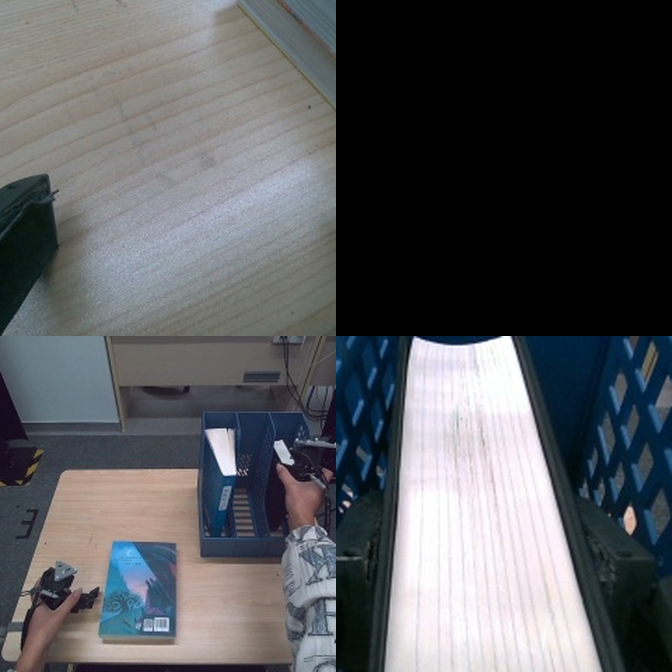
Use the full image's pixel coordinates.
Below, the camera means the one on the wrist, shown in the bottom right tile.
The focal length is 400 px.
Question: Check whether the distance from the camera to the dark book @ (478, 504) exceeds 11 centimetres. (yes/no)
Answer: no

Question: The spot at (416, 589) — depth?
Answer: Its depth is about 7.4 centimetres.

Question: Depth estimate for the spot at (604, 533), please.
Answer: Approximately 8.4 centimetres.

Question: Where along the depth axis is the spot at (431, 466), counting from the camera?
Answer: That's 9.2 centimetres.

